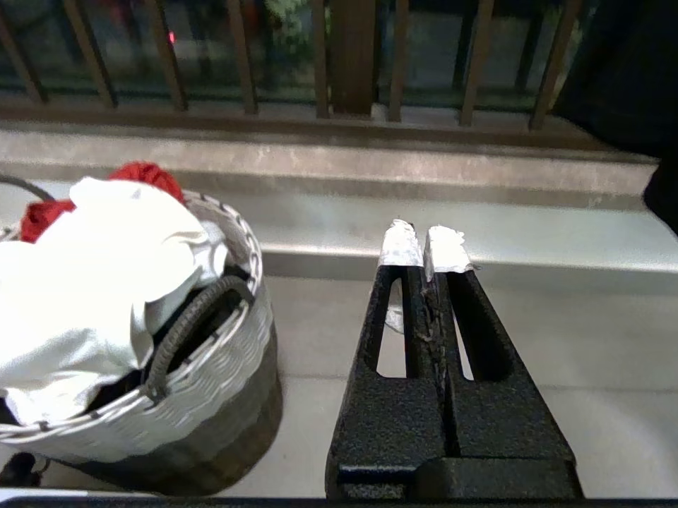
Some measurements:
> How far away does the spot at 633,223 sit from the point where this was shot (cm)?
It's 82.5 cm away.
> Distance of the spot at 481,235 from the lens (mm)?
It's about 885 mm away.
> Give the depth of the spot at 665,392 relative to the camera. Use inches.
Maybe 30.5 in.
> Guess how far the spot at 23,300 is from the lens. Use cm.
The spot at 23,300 sits about 43.1 cm away.
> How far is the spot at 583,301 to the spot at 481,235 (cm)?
My estimate is 26.8 cm.
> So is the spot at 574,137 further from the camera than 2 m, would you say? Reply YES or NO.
NO
